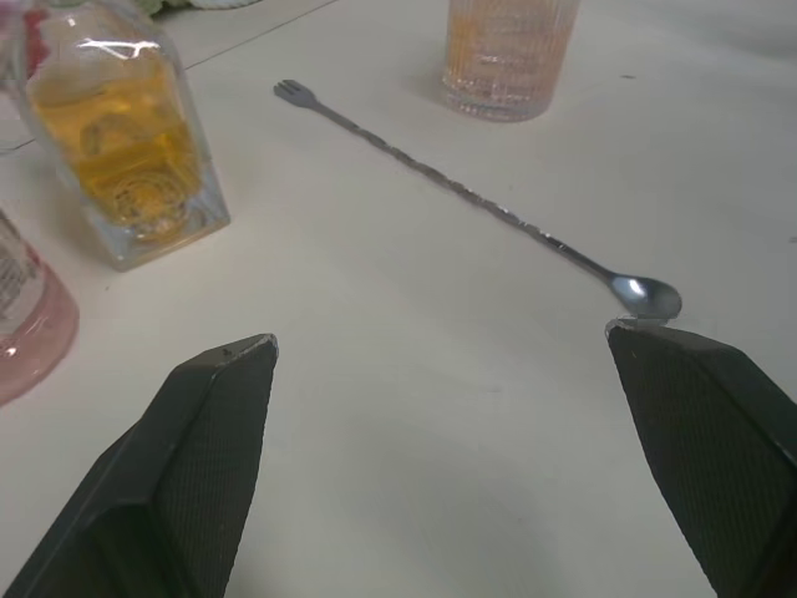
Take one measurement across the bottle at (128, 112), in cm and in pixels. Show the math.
Real size ≈ 5.3 cm
Edges: (46, 149), (187, 87)
Size in pixels = √((187 - 46)² + (149 - 87)²) = 154 px
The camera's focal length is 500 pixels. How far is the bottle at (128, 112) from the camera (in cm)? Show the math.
Depth = focal length · real size / size in pixels = 500 · 5.3 / 154 = 17.2 cm
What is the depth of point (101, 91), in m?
0.17
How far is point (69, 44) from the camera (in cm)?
15.8
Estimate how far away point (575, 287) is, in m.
0.20
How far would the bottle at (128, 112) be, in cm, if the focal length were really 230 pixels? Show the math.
Depth = focal length · real size / size in pixels = 230 · 5.3 / 154 = 7.9 cm
